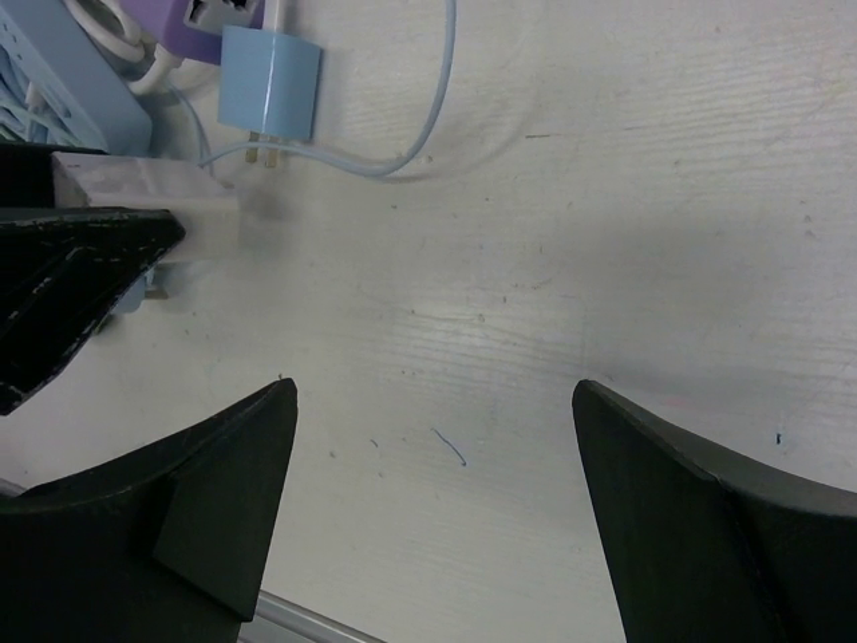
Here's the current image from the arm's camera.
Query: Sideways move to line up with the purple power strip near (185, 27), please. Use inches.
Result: Left 4.2 inches.
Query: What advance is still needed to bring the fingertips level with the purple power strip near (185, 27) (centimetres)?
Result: Around 15.9 centimetres.
